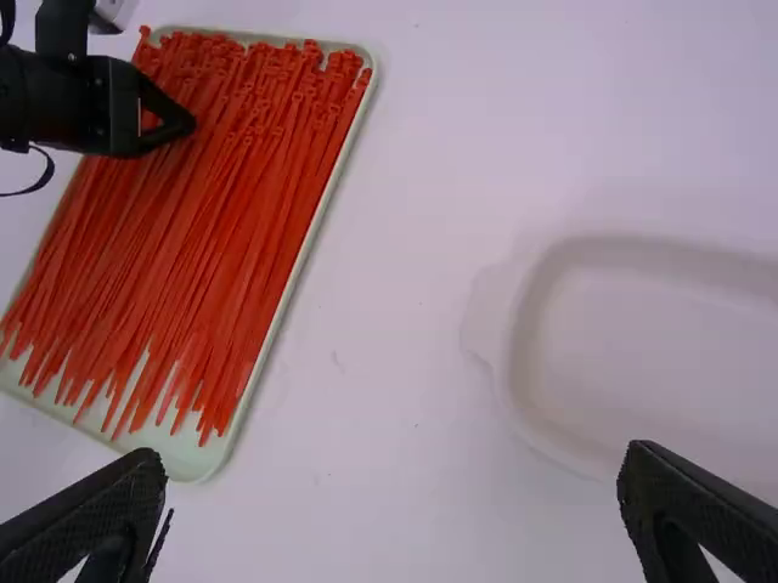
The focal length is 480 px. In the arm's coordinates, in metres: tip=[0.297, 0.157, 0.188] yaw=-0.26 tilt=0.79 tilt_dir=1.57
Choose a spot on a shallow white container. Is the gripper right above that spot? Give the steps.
Shallow white container: pixel (644, 352)
Going straight down, the gripper lands at: (484, 453)
Error right in the image: about 0.101 m
Error up in the image: about 0.058 m
Image right, in the arm's axes = (cos(yaw), sin(yaw)) = (cos(-0.26), sin(-0.26)) = (0.966, -0.257)
Image up, in the arm's axes = (-sin(yaw), cos(yaw)) = (0.257, 0.966)
Move = error right * image right + error up * image up = 0.101 * (0.966, -0.257) + 0.058 * (0.257, 0.966) = (0.112, 0.030) m
New position = tip + move = (0.297, 0.157) + (0.112, 0.030) = (0.409, 0.187) m
Distance to move = sqrt(0.112^2 + 0.030^2) = 0.116 m
Lined up (within 0.02 m)? 0.116 >= 0.02, so no
